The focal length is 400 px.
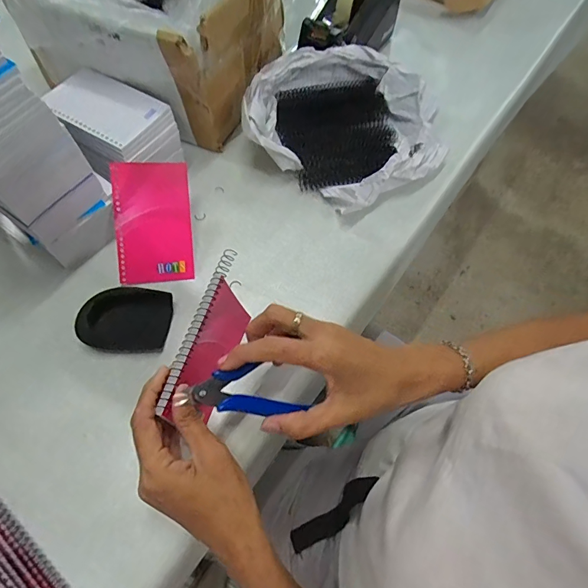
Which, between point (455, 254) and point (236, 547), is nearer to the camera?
point (236, 547)

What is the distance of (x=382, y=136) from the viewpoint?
22.47 inches

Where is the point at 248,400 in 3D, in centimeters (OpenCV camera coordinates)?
(-3.5, 8.1, 30.6)

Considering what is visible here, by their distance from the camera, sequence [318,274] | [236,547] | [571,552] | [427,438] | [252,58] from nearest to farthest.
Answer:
[571,552], [236,547], [427,438], [318,274], [252,58]

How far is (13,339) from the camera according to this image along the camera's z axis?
0.422m

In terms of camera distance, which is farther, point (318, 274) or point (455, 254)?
point (455, 254)

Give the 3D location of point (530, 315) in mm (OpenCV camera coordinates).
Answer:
(830, 76, 1415)

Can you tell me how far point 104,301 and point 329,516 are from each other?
34.8 cm

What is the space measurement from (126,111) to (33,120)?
146mm

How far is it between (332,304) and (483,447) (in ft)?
0.713

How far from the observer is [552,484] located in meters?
0.205

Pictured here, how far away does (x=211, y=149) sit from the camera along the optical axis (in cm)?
54.8

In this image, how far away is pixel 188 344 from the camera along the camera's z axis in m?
0.332

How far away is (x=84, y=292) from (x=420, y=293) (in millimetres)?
1216

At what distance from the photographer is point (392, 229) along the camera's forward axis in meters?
0.496

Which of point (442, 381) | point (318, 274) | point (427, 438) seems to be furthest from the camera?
point (318, 274)

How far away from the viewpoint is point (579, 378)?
0.244 metres

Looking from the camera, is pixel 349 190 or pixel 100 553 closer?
pixel 100 553

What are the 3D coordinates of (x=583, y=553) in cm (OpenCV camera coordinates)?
(12.5, 11.2, 17.4)

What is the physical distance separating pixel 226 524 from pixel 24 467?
209 mm

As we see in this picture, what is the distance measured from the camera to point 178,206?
1.503 ft

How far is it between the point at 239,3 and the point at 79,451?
1.647 feet

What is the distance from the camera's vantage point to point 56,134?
0.360m
